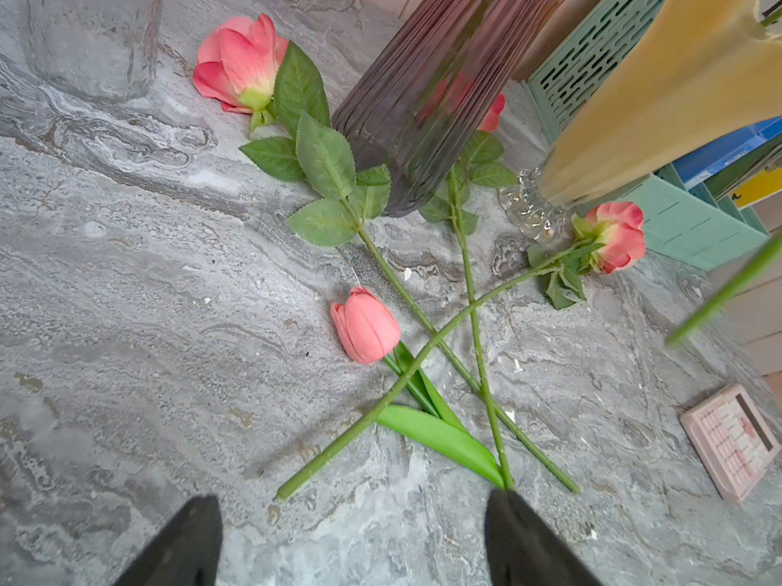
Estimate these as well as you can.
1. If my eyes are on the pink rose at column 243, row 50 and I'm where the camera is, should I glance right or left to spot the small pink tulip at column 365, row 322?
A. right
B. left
A. right
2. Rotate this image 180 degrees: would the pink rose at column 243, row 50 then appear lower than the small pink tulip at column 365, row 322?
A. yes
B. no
A. yes
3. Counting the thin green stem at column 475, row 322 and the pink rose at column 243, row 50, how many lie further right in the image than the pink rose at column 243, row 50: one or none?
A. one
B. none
A. one
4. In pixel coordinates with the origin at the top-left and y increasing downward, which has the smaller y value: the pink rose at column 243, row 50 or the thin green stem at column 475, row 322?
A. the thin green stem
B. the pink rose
B. the pink rose
